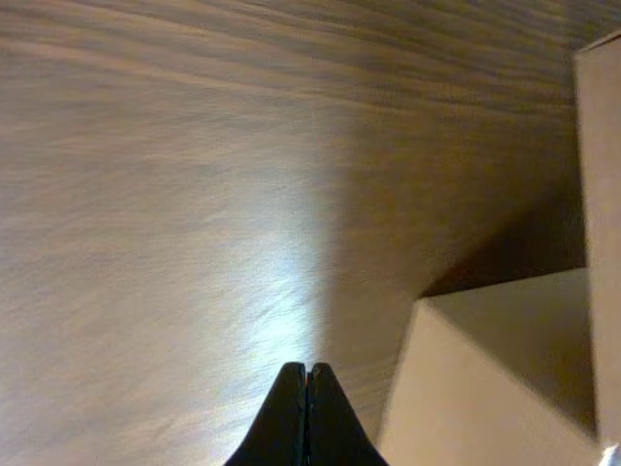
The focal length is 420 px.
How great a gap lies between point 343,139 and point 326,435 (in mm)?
127

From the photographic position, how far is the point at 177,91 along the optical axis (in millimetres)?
136

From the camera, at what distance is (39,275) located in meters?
0.14

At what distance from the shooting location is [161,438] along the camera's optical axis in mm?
190

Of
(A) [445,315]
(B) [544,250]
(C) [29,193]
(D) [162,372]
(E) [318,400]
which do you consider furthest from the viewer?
(B) [544,250]

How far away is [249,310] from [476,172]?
0.423 feet

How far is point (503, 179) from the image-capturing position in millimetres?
219

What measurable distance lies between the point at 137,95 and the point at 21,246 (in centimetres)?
6.2

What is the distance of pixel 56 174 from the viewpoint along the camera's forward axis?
5.15 inches

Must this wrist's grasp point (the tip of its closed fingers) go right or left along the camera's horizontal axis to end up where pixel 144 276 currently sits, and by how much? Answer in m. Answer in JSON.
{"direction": "left", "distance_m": 0.061}

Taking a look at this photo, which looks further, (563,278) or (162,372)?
(563,278)

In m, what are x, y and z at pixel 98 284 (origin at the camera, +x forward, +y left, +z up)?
(0.150, 0.076, -0.018)

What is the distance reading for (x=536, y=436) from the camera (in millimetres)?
161

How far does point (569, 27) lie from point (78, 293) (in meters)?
0.24

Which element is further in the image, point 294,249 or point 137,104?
point 294,249

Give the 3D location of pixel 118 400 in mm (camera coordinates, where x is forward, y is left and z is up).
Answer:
(173, 79, -69)

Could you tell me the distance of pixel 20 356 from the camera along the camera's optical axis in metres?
0.15

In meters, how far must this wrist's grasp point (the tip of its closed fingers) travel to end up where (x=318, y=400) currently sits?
0.02

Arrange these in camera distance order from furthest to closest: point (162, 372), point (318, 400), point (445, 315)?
point (445, 315) → point (162, 372) → point (318, 400)

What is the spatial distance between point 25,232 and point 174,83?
0.221 ft

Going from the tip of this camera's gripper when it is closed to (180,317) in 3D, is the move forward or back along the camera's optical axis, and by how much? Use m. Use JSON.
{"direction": "forward", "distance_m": 0.074}

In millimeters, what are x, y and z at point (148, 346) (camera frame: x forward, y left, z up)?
(168, 65, -45)

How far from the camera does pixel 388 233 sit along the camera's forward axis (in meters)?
0.20

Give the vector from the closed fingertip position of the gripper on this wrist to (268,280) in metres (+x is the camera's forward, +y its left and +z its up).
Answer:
(0.086, 0.018, 0.014)

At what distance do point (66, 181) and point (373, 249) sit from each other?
5.04 inches

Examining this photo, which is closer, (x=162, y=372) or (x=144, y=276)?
(x=144, y=276)

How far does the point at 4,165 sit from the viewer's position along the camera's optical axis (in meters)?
0.12
